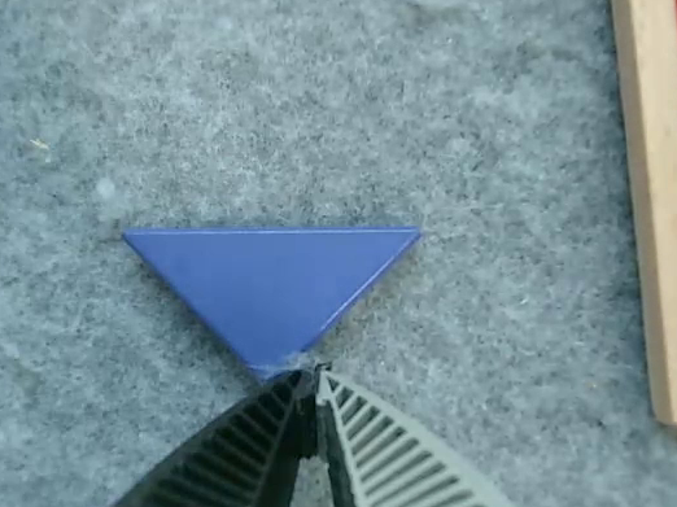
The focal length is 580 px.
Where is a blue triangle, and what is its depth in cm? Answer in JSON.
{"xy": [270, 279], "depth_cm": 12.1}
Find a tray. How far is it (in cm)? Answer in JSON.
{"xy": [646, 247], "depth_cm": 11.9}
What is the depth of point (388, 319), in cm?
12.6
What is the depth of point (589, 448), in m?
0.123
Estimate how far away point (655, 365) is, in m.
0.119
